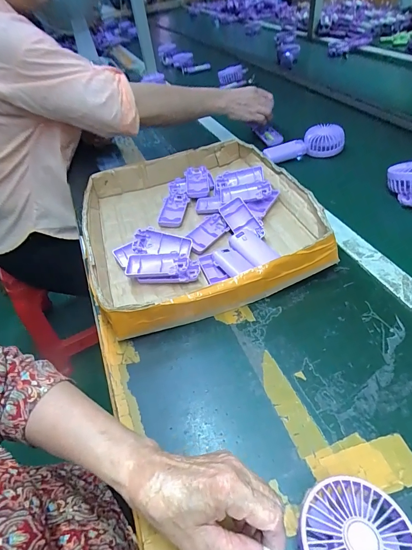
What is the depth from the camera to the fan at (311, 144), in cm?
76.4
